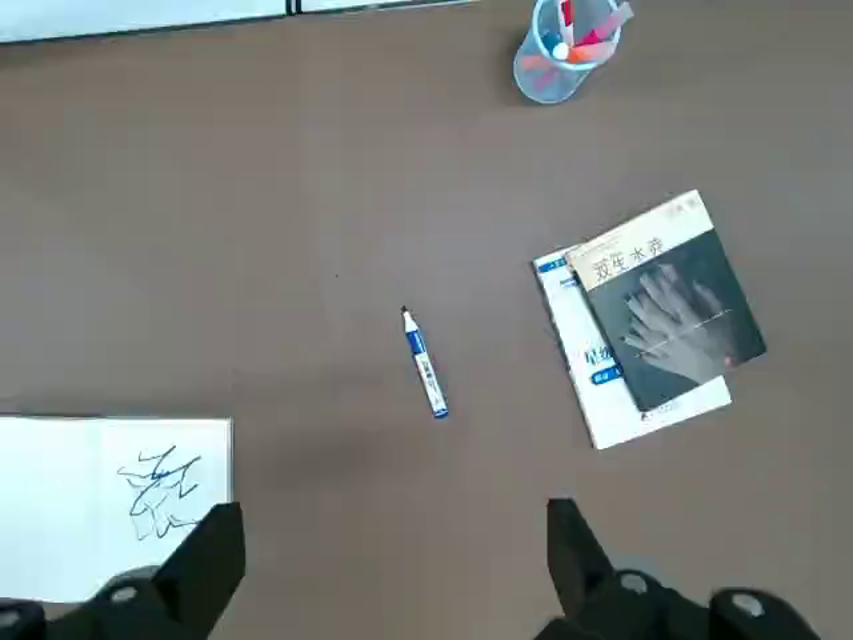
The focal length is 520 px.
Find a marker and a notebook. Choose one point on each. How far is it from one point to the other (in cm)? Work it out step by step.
Marker: at (427, 363), depth ≈ 59.8 cm
Notebook: at (115, 507), depth ≈ 59.5 cm
Difference across the image ≈ 40.0 cm
Depth difference = 59.8 − 59.5 = 0.3 cm
Distance = √(difference across the image² + depth difference²) = √(40.0² + 0.3²) = 40.0 cm
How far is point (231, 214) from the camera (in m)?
0.599
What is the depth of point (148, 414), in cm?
60.2
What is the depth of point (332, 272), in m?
0.604
